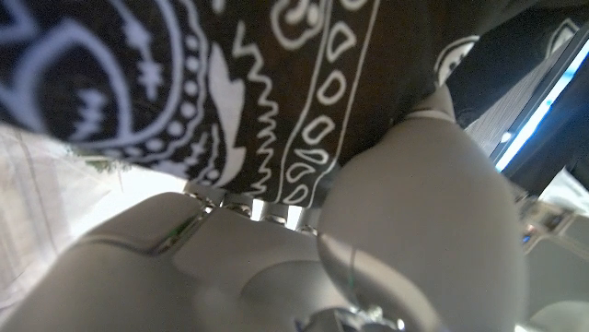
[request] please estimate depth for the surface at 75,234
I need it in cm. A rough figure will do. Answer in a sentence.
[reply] In this image, the depth of the surface at 75,234 is roughly 34 centimeters.
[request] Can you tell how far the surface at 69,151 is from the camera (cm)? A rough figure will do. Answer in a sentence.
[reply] The distance from the camera to the surface at 69,151 is 31 centimeters.
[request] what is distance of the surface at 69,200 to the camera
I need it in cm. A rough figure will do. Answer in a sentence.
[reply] The estimated depth of the surface at 69,200 from the camera is 33 centimeters.
